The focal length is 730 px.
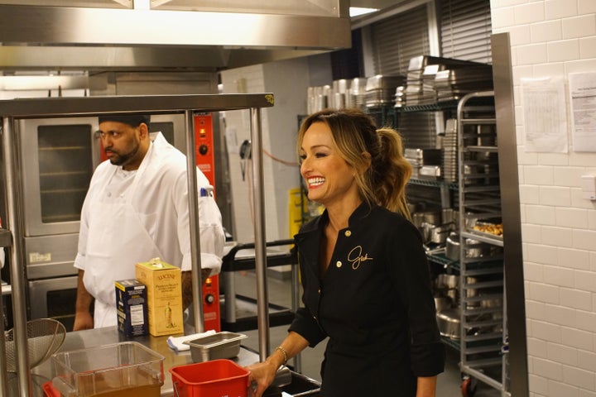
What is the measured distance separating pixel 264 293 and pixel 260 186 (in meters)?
0.33

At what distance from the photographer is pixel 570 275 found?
143 inches

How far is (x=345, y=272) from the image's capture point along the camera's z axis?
224cm

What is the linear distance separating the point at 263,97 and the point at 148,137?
167cm

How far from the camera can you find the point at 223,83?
9.98 metres

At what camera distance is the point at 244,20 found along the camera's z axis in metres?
2.34

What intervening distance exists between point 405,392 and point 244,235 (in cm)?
782

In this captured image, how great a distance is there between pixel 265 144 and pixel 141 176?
5828mm

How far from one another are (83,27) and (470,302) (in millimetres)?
3683

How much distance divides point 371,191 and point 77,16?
103 cm

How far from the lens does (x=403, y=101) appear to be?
5.98 m

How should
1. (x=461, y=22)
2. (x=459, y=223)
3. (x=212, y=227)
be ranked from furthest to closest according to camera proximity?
(x=461, y=22)
(x=459, y=223)
(x=212, y=227)

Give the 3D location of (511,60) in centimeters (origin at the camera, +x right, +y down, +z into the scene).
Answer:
(111, -71, 379)

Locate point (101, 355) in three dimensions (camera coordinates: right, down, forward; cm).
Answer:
(-57, 45, 212)

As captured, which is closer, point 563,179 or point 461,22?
point 563,179

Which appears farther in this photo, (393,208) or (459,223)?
(459,223)

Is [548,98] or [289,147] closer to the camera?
[548,98]

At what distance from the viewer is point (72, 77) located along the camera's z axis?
5.55 metres

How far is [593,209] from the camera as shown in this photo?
3.46 metres

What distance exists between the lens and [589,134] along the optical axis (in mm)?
3412

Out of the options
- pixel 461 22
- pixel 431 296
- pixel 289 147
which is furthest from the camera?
pixel 289 147

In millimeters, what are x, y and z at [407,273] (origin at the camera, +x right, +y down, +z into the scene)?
(319, 218, 2131)

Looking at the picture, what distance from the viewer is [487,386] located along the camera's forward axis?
519 cm
